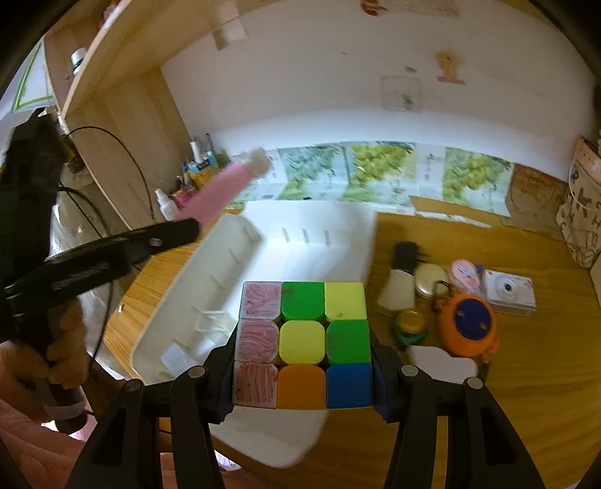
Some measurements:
which is deeper the point at (427, 307) or the point at (244, 350)
Options: the point at (427, 307) | the point at (244, 350)
the point at (427, 307)
i need the depth for the point at (366, 331)
Options: 16 inches | 8 inches | 4 inches
4 inches
Figure out whether the point at (248, 97) or the point at (174, 189) is nearer the camera.
Options: the point at (174, 189) | the point at (248, 97)
the point at (248, 97)
Next: the point at (346, 401) or the point at (251, 103), which is closer to the camera?
Options: the point at (251, 103) | the point at (346, 401)
the point at (346, 401)
